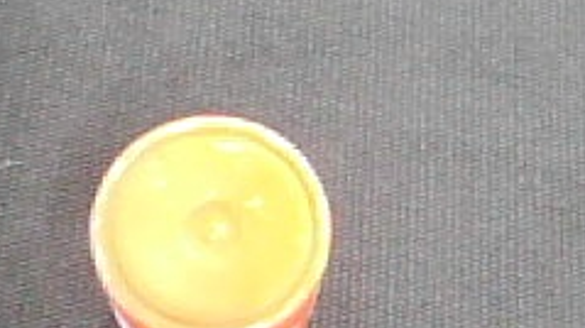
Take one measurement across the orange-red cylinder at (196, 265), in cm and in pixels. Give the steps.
Actual size: about 4.4 cm
Edge pixels: (111, 304), (327, 206)
Apparent size = sqrt((327 - 111)^2 + (304 - 206)^2) = 237 px
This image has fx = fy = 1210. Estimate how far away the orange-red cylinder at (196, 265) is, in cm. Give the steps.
Distance = focal length * actual size / apparent size = 1210 * 4.4 / 237 = 22.5 cm
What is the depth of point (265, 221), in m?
0.23
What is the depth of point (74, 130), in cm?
31.4
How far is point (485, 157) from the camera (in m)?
0.32
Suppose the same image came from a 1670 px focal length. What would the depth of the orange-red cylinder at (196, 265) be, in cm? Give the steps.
Distance = focal length * actual size / apparent size = 1670 * 4.4 / 237 = 31.0 cm
